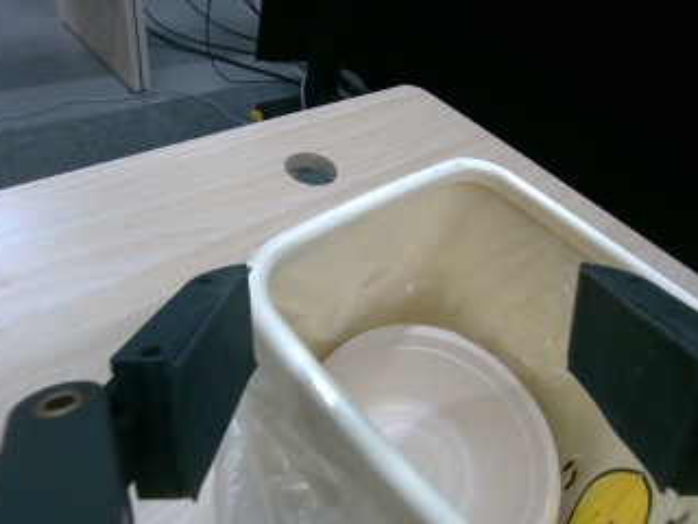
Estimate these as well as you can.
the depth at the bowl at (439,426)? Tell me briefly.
25.0 cm or so.
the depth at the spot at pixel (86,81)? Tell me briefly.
162.3 cm or so.
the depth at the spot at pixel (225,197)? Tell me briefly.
39.8 cm or so.
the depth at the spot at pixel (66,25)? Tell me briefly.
183.4 cm or so.
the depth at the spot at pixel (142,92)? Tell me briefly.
164.8 cm or so.
